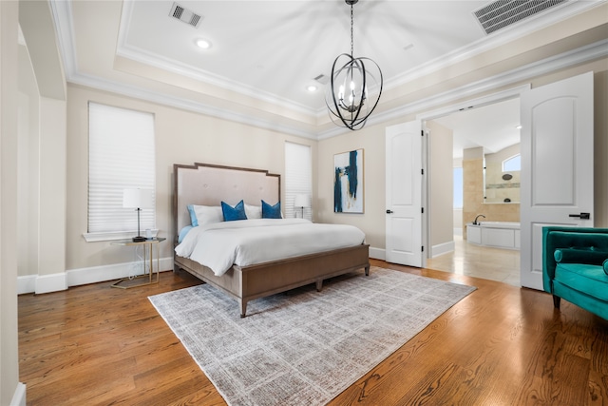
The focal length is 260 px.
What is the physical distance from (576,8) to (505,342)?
321 centimetres

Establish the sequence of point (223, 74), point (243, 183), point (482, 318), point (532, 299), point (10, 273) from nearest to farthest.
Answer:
point (10, 273) < point (482, 318) < point (532, 299) < point (223, 74) < point (243, 183)

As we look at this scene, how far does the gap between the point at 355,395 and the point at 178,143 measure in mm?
4035

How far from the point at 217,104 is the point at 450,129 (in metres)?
4.96

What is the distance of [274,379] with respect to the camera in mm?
1548

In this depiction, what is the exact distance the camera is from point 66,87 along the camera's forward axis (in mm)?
3262

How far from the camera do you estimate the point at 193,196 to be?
13.5ft

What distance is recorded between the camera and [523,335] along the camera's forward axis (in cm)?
204

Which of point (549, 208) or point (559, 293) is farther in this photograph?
point (549, 208)

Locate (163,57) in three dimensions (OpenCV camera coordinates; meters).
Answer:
(-1.85, -1.92, 3.45)

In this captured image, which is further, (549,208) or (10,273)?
(549,208)

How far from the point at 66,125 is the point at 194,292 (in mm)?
2583

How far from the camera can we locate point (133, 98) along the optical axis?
12.3ft

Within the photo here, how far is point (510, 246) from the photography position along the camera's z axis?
6148mm

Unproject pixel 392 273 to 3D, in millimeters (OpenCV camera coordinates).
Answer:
(1315, 1041, 3859)

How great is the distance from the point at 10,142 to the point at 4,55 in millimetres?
352

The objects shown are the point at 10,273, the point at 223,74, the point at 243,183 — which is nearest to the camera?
the point at 10,273

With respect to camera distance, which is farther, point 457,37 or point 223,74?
point 223,74

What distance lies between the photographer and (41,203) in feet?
9.86

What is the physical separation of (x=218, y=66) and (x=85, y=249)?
300 centimetres

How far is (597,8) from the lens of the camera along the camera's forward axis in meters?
2.47

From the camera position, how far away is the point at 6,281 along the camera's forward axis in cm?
111

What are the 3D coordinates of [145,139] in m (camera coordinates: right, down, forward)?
(-2.34, -0.94, 3.85)
